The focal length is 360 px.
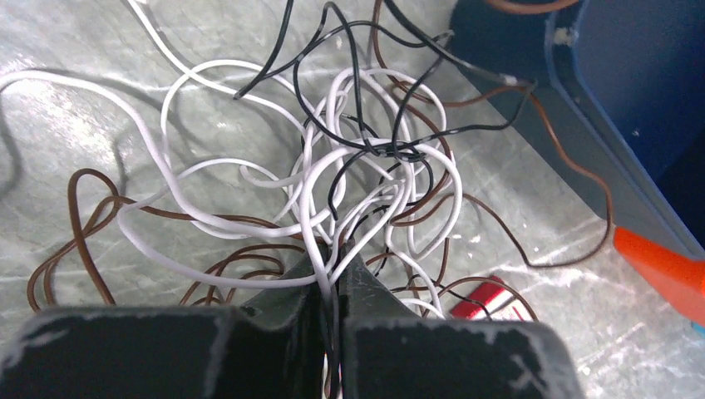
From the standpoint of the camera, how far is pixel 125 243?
0.138 m

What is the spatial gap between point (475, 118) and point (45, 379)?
0.558 feet

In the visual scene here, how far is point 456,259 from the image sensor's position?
20.0cm

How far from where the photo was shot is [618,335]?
29.9 centimetres

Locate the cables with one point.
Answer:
[350,158]

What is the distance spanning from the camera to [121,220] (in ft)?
0.435

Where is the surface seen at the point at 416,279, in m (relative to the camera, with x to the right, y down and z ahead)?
(0.035, 0.042, 0.194)

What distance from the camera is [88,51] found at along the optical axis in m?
0.112

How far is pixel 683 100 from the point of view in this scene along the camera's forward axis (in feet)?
0.682

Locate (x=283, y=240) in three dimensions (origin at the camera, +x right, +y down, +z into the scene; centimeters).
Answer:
(-3.0, 1.7, 15.9)

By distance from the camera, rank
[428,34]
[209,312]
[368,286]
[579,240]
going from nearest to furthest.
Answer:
[209,312]
[368,286]
[428,34]
[579,240]

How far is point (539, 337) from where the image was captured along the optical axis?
33 millimetres

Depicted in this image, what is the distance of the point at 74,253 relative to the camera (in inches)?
5.27

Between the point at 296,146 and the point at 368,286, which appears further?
the point at 296,146

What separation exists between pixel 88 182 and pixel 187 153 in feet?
0.114

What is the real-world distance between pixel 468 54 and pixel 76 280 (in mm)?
178

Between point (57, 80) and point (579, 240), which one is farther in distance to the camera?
point (579, 240)

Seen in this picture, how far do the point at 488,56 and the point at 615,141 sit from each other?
0.174ft
